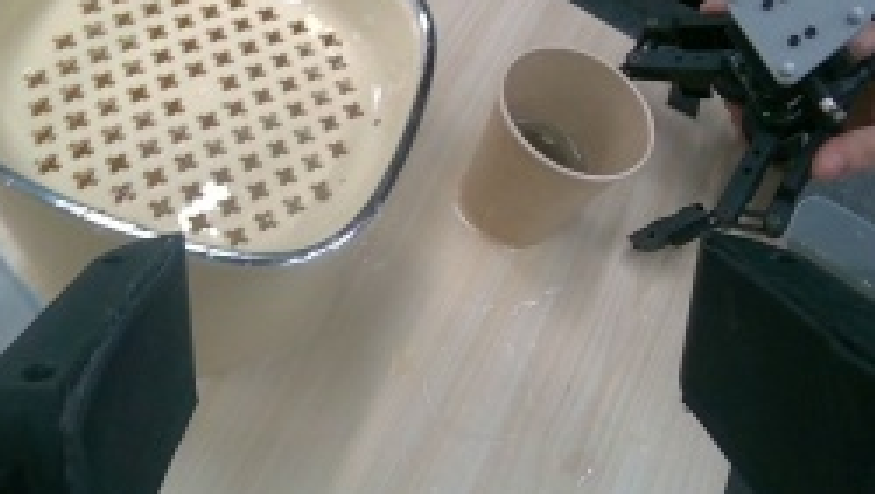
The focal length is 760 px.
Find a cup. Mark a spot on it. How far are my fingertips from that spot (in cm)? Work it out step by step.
Where the fingertips would meet: pixel (428, 285), depth ≈ 11.4 cm
Cup: pixel (568, 134), depth ≈ 38.1 cm
Ahead = object depth − fingertip depth = 38.1 − 11.4 = 26.7 cm
Right of the fingertips ≈ 9.3 cm
Down from the fingertips ≈ -5.8 cm
Straight-line distance = √(ahead² + right² + down²) = √(26.7² + 9.3² + (-5.8)²) = 28.9 cm
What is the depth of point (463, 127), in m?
0.418
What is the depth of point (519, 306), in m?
0.372
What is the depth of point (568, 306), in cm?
37.9
